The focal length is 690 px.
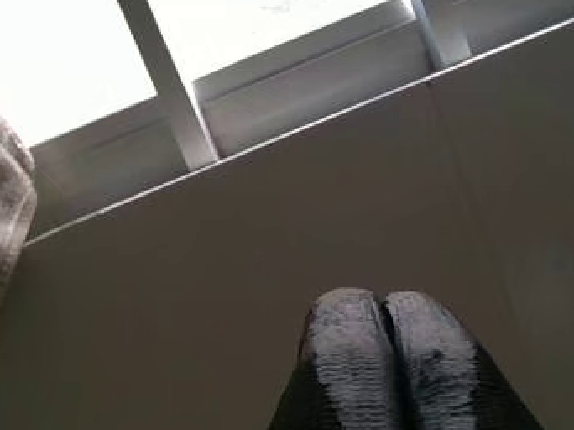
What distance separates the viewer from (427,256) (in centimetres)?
37.1

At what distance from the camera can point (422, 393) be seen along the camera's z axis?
68mm

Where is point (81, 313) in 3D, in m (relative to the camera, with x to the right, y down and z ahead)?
(-0.111, 0.054, 0.377)

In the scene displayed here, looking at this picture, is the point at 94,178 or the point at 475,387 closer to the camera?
the point at 475,387

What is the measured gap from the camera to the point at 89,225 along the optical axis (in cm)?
37.1

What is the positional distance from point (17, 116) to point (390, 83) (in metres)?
0.245

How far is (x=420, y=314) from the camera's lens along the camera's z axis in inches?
3.24

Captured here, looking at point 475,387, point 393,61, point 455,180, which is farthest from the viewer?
point 393,61

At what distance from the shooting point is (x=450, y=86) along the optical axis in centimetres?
35.9

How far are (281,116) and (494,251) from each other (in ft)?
0.534

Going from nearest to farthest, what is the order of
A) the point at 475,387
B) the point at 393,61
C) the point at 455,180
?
the point at 475,387 < the point at 455,180 < the point at 393,61

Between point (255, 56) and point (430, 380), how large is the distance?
1.296 ft

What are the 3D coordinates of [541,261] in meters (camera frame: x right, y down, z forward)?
(0.142, 0.026, 0.369)

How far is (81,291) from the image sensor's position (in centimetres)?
37.6

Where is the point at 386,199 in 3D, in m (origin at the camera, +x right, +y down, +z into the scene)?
(0.054, -0.008, 0.367)

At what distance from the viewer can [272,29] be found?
1.486 ft

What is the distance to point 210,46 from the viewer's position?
45.5 centimetres

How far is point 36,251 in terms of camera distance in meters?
0.372

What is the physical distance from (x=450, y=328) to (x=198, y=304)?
1.010 ft

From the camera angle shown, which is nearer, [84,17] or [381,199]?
[381,199]

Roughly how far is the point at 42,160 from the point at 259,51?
0.510 feet

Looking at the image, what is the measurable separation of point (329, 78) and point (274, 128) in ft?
0.158
